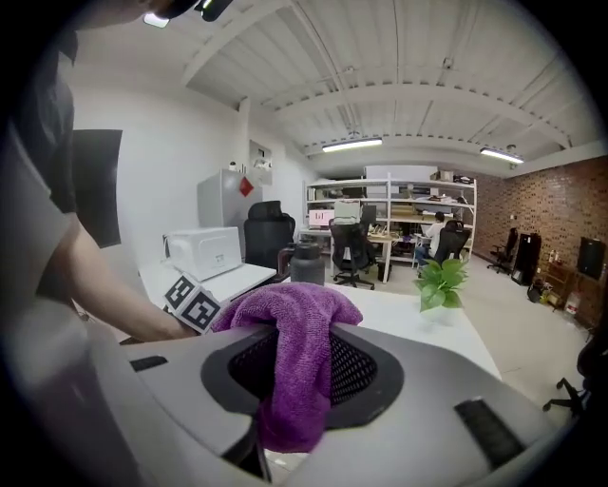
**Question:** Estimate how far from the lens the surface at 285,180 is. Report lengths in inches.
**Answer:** 99.2 in

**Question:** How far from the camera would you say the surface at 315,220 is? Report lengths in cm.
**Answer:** 313.1 cm

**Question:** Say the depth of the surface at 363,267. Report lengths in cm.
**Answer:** 174.6 cm

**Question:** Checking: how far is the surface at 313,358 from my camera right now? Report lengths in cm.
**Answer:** 8.0 cm

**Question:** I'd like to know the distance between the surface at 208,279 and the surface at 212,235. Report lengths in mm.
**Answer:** 236 mm

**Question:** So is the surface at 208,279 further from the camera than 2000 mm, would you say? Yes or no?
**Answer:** No

